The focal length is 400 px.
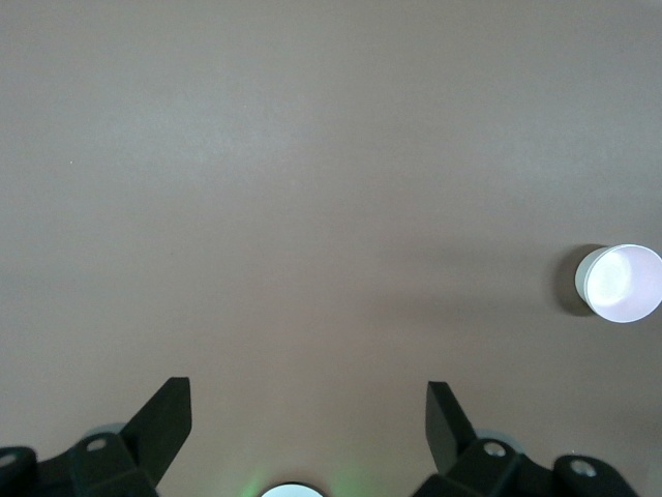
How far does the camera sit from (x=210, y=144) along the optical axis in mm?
615

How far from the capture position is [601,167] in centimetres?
61.7

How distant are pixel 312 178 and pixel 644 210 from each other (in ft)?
1.722

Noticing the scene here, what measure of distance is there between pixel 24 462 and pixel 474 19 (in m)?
0.688

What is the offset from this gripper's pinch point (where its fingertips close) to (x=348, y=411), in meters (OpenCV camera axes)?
(0.034, 0.208, 0.517)

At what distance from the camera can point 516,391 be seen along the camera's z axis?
67.3 cm

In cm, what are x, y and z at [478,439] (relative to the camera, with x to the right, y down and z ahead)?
(4.1, 5.3, 11.2)

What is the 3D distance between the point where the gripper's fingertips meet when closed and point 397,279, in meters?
0.495

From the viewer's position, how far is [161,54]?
0.595 meters

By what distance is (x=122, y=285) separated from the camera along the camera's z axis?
65.0 cm

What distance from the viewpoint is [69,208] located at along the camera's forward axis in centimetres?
63.2

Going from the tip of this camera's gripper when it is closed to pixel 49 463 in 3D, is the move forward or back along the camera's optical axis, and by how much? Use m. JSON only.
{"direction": "back", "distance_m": 0.060}

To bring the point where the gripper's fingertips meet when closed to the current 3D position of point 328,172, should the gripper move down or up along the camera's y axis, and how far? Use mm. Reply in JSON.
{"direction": "up", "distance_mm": 187}

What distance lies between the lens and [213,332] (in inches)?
26.06

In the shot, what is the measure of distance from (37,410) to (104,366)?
5.83 inches

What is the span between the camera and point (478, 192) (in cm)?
62.4

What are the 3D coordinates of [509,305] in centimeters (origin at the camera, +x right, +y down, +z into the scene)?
(28.6, 8.6, 65.1)

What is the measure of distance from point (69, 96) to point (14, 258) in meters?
0.275

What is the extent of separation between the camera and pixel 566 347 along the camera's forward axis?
66.1 cm

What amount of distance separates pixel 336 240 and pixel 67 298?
45.3cm

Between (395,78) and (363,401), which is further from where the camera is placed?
(363,401)

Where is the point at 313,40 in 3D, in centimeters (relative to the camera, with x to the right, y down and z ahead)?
(-3.0, -31.4, 59.1)

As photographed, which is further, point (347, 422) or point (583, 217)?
point (347, 422)

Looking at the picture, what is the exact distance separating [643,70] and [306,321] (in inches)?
25.18

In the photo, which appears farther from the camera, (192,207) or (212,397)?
(212,397)
